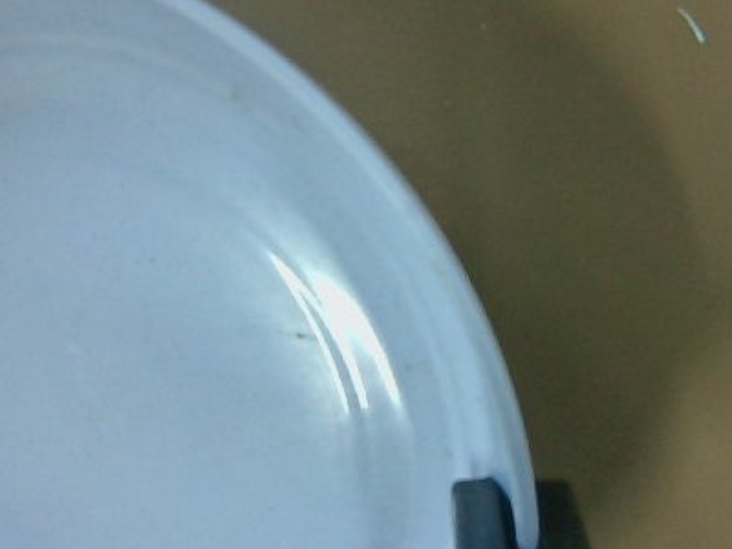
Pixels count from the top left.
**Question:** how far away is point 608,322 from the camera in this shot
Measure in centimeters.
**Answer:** 18.2

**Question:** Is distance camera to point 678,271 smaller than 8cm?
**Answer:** Nope

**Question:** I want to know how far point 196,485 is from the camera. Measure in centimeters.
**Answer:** 20.3

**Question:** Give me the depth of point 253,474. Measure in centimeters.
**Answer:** 19.9

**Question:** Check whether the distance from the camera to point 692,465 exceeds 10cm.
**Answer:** Yep

